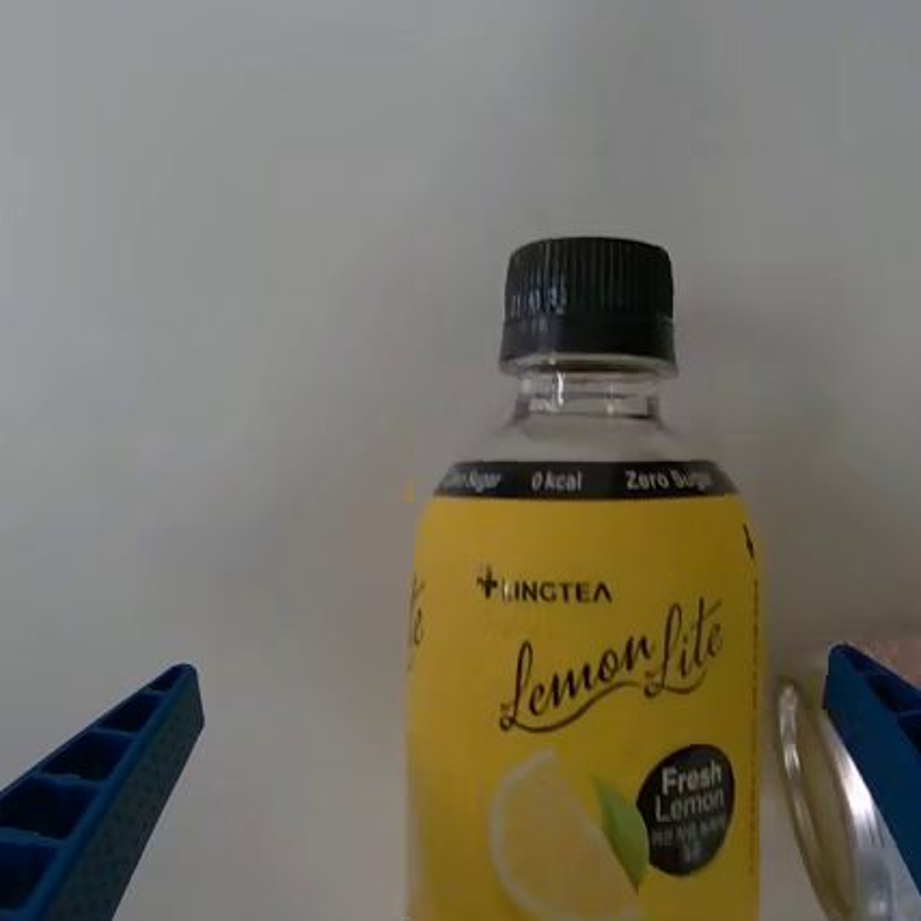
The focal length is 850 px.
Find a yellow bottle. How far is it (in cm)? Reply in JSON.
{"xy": [579, 758], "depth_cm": 12.3}
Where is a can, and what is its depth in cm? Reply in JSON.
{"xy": [829, 822], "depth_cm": 14.8}
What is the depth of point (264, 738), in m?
0.187
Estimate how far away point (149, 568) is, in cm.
18.9
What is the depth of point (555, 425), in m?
0.142
